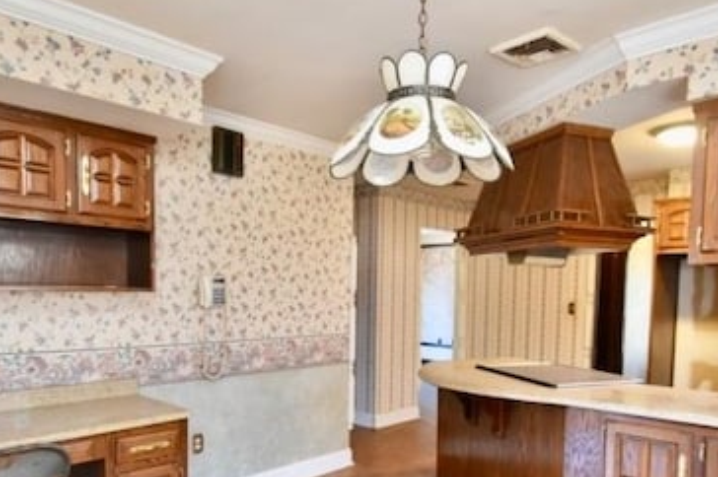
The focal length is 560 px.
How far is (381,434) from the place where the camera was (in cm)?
527

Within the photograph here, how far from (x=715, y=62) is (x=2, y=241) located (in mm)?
3441

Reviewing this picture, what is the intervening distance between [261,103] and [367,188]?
7.20 feet

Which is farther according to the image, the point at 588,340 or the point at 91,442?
the point at 588,340

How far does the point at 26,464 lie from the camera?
2.21 metres

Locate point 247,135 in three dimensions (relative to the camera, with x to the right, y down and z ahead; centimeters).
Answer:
(-75, -69, 397)

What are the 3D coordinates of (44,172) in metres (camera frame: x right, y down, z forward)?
(-1.46, -0.29, 2.74)

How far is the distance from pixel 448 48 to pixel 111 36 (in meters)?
1.58

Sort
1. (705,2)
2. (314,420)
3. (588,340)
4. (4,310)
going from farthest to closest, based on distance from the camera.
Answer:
(588,340) → (314,420) → (4,310) → (705,2)

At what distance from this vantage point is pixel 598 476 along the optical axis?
2.43 m

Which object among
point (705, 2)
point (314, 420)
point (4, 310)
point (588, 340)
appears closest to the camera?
point (705, 2)

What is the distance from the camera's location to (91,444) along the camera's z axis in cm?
250

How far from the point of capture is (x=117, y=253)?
10.6 ft

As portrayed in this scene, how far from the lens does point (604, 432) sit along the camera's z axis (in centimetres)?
243

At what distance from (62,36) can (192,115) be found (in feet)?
2.09

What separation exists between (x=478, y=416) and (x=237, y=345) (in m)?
1.68

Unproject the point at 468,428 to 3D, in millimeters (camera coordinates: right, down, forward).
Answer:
(709, 1232, 3437)

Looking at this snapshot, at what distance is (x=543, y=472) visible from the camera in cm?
269

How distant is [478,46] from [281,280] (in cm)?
214

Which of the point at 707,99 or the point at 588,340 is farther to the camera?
the point at 588,340

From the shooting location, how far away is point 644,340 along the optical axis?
466cm

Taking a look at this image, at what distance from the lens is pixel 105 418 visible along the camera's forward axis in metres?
2.64

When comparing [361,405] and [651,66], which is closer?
[651,66]
